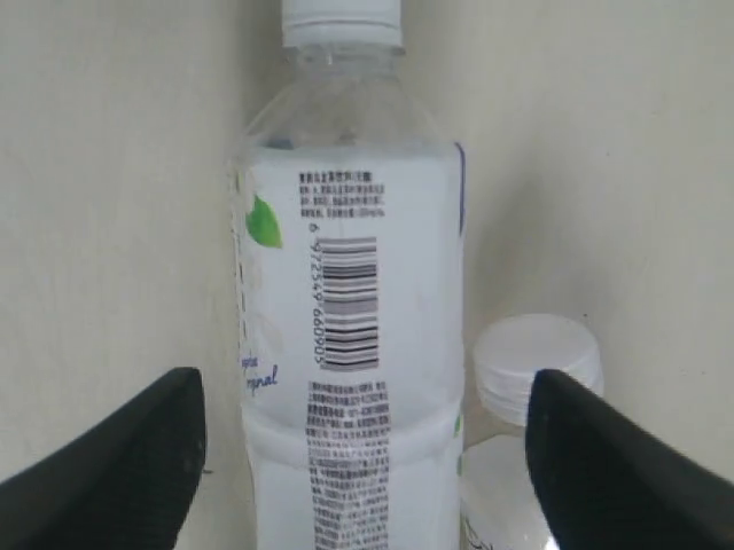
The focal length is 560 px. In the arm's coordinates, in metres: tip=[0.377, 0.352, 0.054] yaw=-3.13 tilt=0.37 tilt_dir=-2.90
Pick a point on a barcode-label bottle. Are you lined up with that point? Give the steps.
Barcode-label bottle: pixel (345, 345)
Going straight down, the gripper lands at: (351, 382)
Offset right in the image ≈ -0.002 m
Offset up in the image ≈ 0.008 m
Image right, in the arm's axes = (cos(yaw), sin(yaw)) = (cos(-3.13), sin(-3.13)) = (-1.000, -0.012)
Image up, in the arm's axes = (-sin(yaw), cos(yaw)) = (0.012, -1.000)
Move = offset right · image right + offset up · image up = -0.002 · (-1.000, -0.012) + 0.008 · (0.012, -1.000) = (0.002, -0.008) m
New position = tip + move = (0.377, 0.352) + (0.002, -0.008) = (0.379, 0.344) m
Length of the move = √(0.002² + (-0.008)²) = 0.008 m
Lined up (within 0.02 m)? 0.008 < 0.02, so yes
